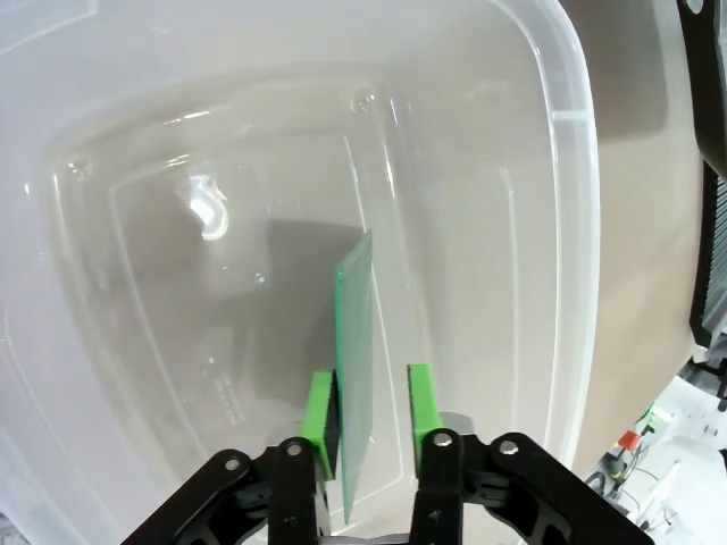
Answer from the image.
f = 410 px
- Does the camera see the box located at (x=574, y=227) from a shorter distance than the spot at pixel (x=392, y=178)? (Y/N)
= Y
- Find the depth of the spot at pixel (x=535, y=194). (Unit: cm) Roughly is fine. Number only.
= 15
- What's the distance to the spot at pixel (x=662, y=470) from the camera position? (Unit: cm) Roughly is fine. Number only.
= 96
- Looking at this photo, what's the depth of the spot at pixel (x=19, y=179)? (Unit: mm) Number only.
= 123
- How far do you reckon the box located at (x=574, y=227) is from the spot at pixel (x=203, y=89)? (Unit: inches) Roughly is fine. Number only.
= 6
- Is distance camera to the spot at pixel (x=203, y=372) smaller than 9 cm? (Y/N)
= N
